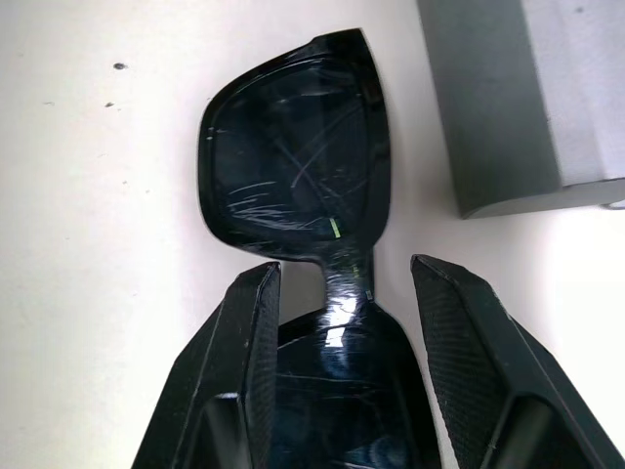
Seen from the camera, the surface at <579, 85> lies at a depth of 8.5 cm.
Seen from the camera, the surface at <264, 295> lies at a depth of 7.6 cm.
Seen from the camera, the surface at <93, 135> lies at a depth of 11.8 cm.
